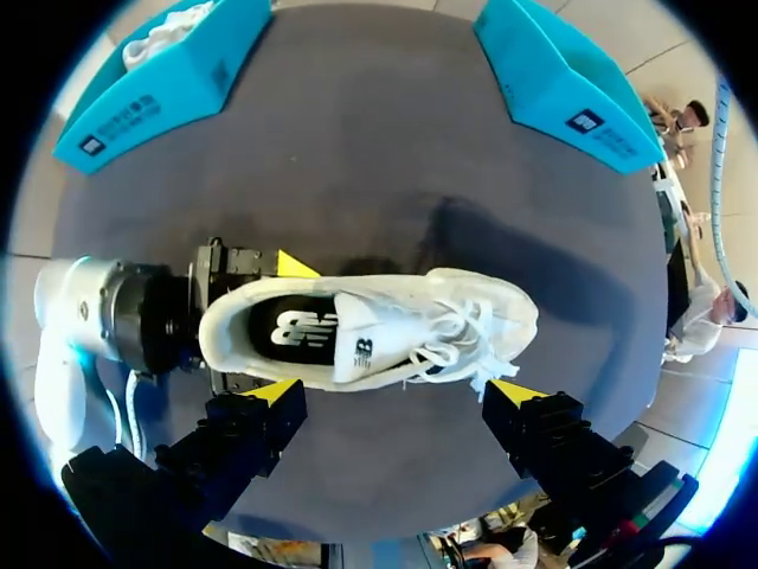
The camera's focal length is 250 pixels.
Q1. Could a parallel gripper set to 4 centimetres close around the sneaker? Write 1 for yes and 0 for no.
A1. 0

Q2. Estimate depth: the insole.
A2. 19.2 centimetres

